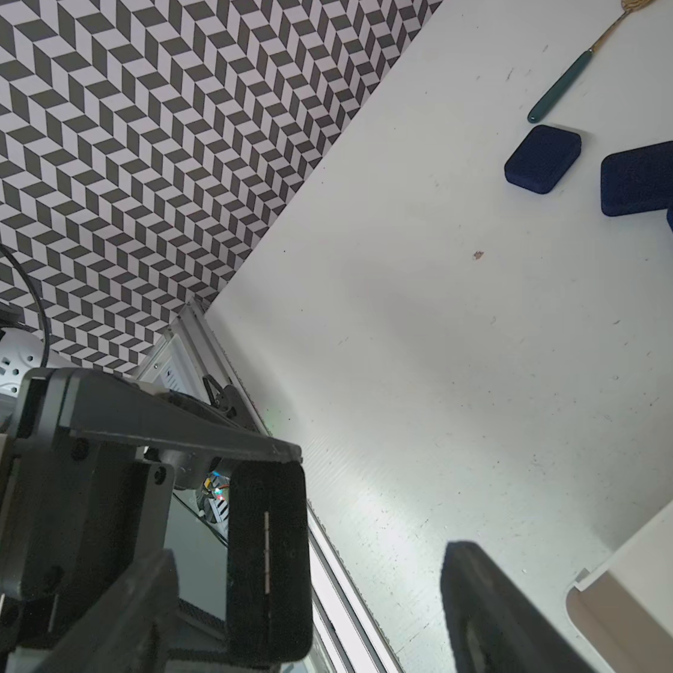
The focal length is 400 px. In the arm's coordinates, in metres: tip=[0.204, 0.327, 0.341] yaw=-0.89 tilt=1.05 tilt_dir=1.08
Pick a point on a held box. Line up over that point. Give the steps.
Held box: at (266, 551)
Where the gripper would land: (513, 550)
Offset right in the image ~ -0.037 m
Offset up in the image ~ 0.002 m
Image right, in the arm's axes = (cos(yaw), sin(yaw)) = (cos(-0.89), sin(-0.89)) = (0.629, -0.777)
Image up, in the arm's axes = (-sin(yaw), cos(yaw)) = (0.777, 0.629)
Move = offset right * image right + offset up * image up = -0.037 * (0.629, -0.777) + 0.002 * (0.777, 0.629) = (-0.022, 0.030) m
Goal = tip + move = (0.204, 0.327) + (-0.022, 0.030) = (0.182, 0.357) m
Distance to move = sqrt((-0.022)**2 + 0.030**2) = 0.037 m
Lined up before the move (within 0.02 m)? 0.037 >= 0.02, so no
